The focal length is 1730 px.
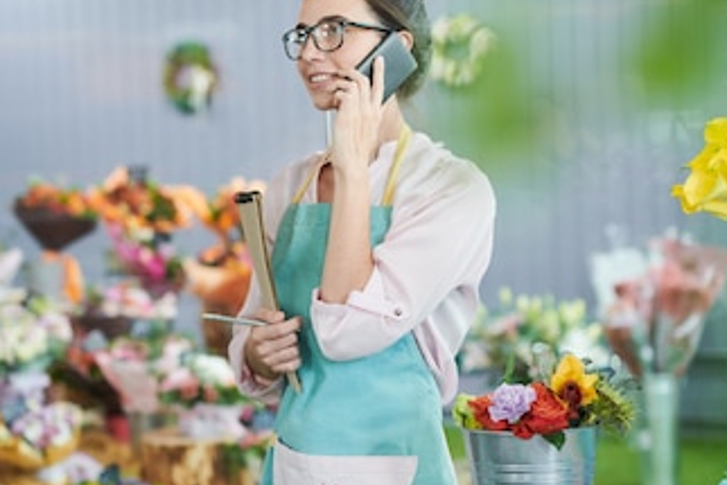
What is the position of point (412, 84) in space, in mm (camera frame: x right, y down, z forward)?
(83, -271, 2973)

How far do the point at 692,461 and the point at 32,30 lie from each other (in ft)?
9.84

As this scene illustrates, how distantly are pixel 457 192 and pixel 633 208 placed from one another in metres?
4.01

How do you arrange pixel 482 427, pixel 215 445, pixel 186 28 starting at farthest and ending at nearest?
pixel 186 28 > pixel 215 445 > pixel 482 427

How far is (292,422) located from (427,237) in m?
0.39

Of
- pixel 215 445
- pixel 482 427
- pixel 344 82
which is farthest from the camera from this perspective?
pixel 215 445

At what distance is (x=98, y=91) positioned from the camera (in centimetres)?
679

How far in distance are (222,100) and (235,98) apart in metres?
0.05

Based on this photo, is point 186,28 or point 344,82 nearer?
point 344,82

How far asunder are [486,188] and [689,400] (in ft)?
12.4

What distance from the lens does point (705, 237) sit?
6340mm

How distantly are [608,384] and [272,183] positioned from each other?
38.0 inches

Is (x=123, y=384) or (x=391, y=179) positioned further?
(x=123, y=384)

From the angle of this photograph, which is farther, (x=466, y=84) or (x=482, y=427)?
(x=466, y=84)

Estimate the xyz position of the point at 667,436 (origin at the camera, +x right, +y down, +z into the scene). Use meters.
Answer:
(1.08, 0.69, 6.24)

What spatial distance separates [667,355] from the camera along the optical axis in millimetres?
6292

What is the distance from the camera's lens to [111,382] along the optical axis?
18.9ft

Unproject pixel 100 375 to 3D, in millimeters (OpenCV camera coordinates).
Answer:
(-886, 449, 5819)

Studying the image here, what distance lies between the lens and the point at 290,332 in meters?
2.63

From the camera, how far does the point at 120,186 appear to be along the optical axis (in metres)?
6.32

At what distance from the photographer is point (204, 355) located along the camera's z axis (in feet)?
19.1

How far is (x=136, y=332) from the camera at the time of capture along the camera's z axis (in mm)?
5950

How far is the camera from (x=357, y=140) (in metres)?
2.50
